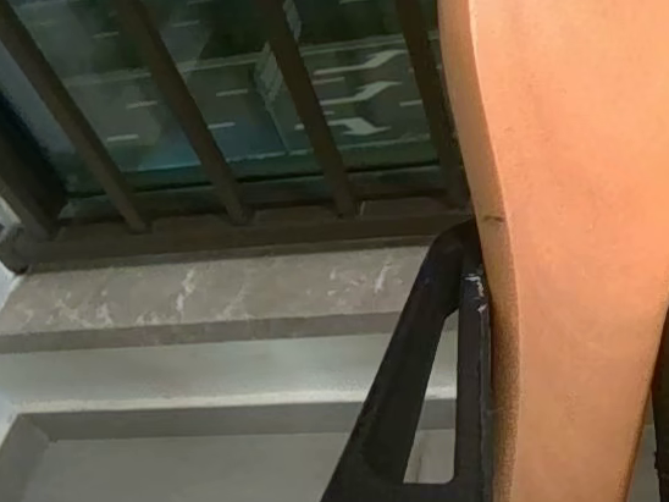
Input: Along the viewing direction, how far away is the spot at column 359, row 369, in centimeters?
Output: 103.5 cm from the camera.
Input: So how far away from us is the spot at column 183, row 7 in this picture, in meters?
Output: It's roughly 0.806 m from the lens.
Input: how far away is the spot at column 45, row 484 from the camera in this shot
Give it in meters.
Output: Somewhere near 1.215 m.
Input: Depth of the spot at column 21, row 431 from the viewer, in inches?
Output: Approximately 47.9 in.
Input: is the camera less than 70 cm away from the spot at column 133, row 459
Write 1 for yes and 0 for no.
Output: 0
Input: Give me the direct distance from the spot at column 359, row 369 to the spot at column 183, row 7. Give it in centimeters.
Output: About 47.7 cm.
